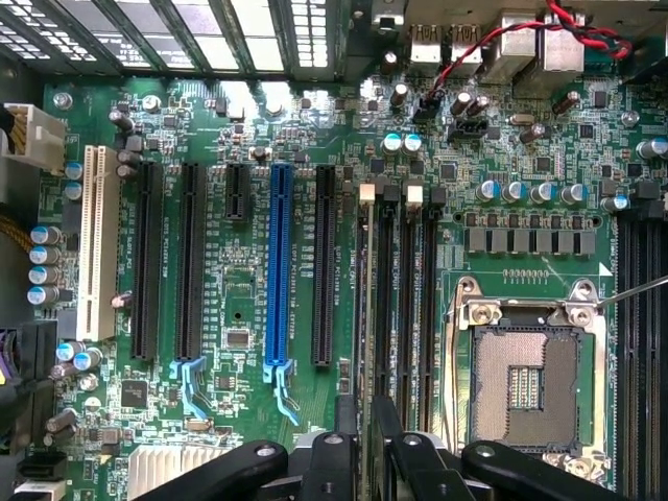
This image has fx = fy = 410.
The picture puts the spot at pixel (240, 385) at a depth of 0.19 m.
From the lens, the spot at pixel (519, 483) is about 0.08 m away.
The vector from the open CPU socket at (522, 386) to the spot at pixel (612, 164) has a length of 0.11 m.
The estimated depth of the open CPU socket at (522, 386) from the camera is 0.19 m.
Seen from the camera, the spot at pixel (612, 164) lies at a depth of 0.20 m.
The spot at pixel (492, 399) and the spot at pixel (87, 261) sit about 0.19 m from each other.
